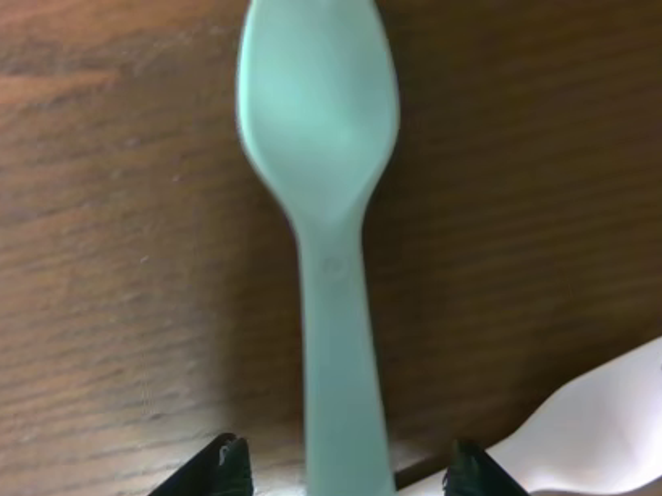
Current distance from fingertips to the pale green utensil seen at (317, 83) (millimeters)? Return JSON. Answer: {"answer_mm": 78}
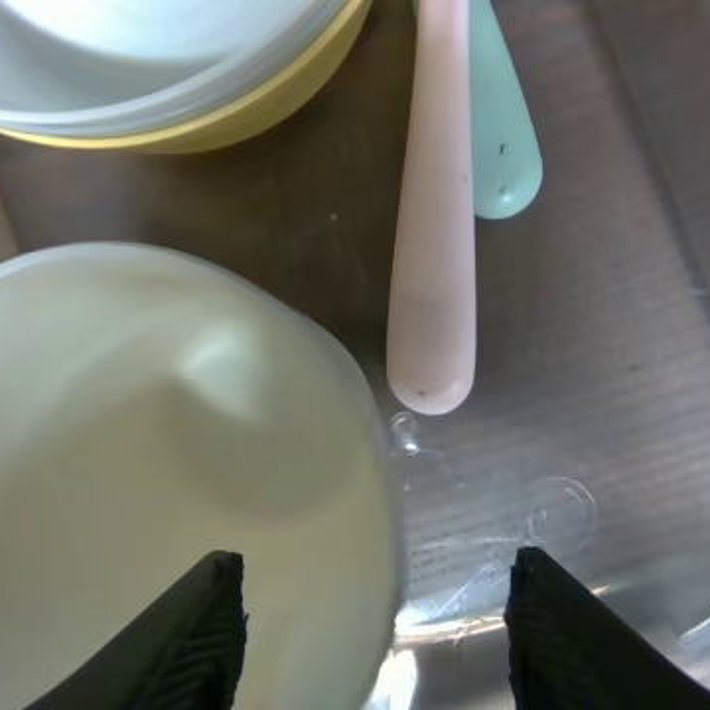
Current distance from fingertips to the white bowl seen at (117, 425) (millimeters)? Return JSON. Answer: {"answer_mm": 84}
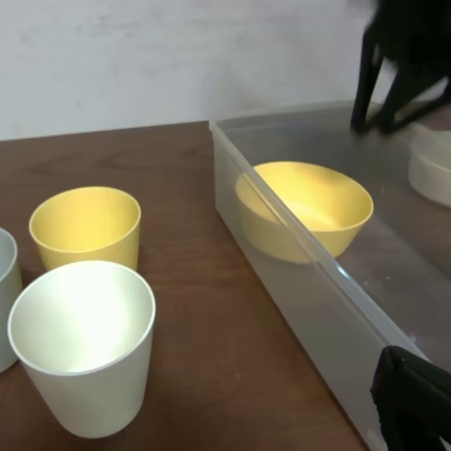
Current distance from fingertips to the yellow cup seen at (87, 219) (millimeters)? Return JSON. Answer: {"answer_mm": 233}
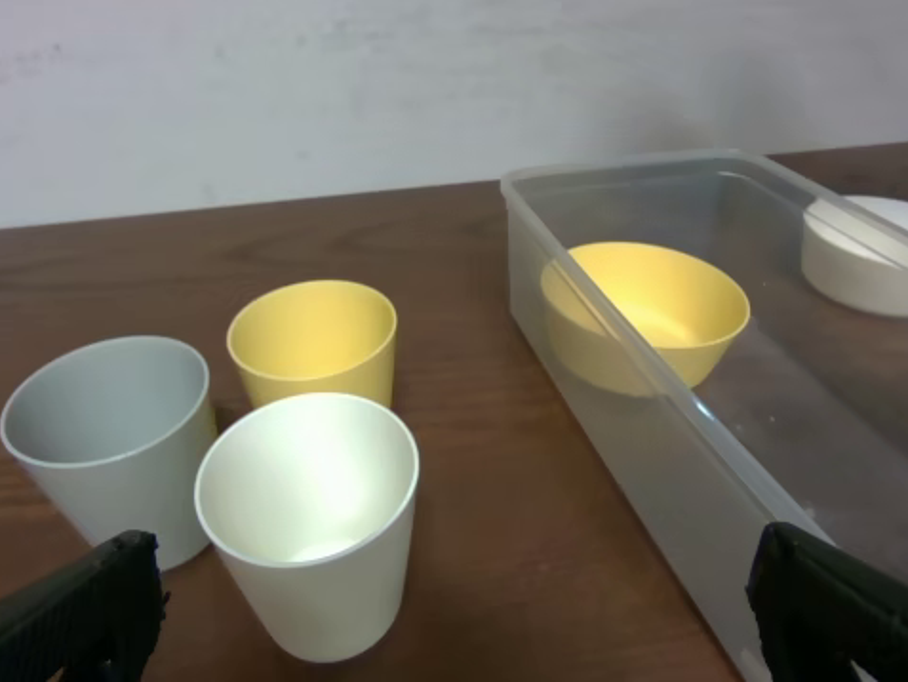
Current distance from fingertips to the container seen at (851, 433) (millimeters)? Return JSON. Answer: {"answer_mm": 333}
